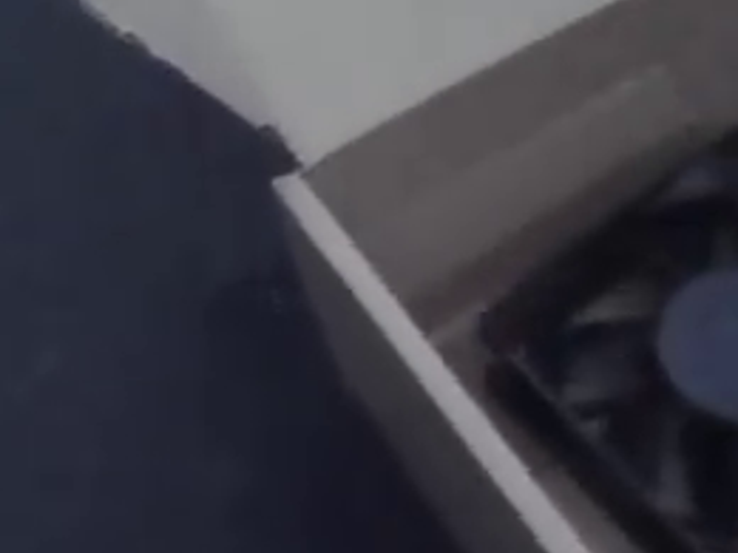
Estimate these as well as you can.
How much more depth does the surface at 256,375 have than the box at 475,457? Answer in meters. 0.110 metres.
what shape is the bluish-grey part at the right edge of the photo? round, like a disc
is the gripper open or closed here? can't tell, no gripper in view
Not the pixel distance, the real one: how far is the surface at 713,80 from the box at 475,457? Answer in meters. 0.147 metres.
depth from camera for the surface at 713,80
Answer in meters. 0.395 metres.
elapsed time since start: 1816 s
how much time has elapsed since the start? 1816 s
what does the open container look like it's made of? it looks like it's made of cardboard.
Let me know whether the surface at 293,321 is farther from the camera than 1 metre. Nope.
